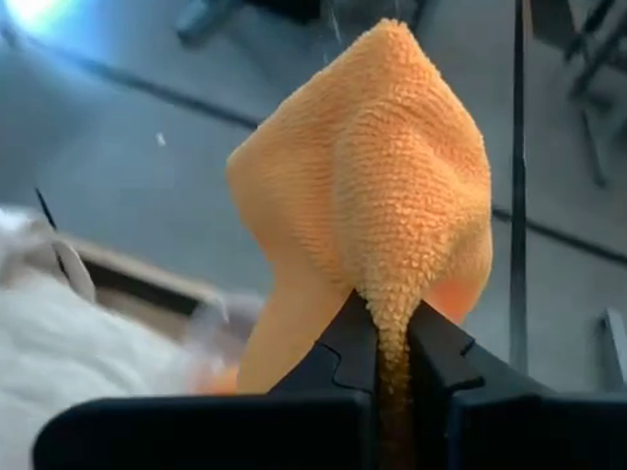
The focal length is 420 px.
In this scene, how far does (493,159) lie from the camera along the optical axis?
2241 millimetres

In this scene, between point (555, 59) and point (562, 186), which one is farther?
point (555, 59)

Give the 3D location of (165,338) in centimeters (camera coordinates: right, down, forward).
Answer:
(-14.6, 10.3, 43.3)

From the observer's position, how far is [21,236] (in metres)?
0.417

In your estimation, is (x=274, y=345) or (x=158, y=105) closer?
(x=274, y=345)

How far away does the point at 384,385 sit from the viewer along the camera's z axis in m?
0.081

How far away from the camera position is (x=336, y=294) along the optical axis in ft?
0.374

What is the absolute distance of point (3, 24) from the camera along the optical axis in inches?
86.63

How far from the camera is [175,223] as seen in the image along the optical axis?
1640mm

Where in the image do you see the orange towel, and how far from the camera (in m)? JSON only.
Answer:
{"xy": [393, 307], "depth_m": 0.088}

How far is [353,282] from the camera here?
0.348ft

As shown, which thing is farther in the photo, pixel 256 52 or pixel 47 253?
pixel 256 52

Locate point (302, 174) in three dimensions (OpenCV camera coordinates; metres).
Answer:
(-0.003, -0.018, 0.125)

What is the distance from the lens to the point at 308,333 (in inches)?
4.70

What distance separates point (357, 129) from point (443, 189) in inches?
1.06

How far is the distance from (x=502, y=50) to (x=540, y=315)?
89.90 inches

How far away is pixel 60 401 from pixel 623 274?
2.286 meters

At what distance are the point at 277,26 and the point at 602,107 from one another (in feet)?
7.542
